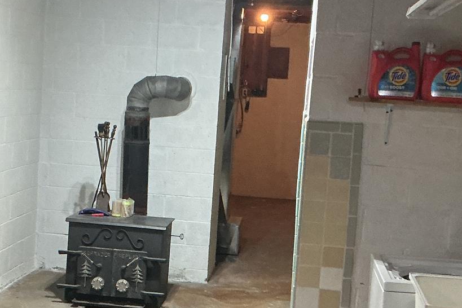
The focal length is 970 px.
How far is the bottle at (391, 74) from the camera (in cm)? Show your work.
Endpoints: (413, 42), (413, 100)
Actual size ≈ 26.8 cm
Size in pixels = 100 − 42 = 58 px
Depth = focal length × actual size ÷ size in pixels = 970 × 26.8 ÷ 58 = 448.2 cm
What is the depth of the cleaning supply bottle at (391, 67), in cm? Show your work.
Endpoints: (413, 42), (413, 100)
Actual size ≈ 26.9 cm
Size in pixels = 100 − 42 = 58 px
Depth = focal length × actual size ÷ size in pixels = 970 × 26.9 ÷ 58 = 449.9 cm
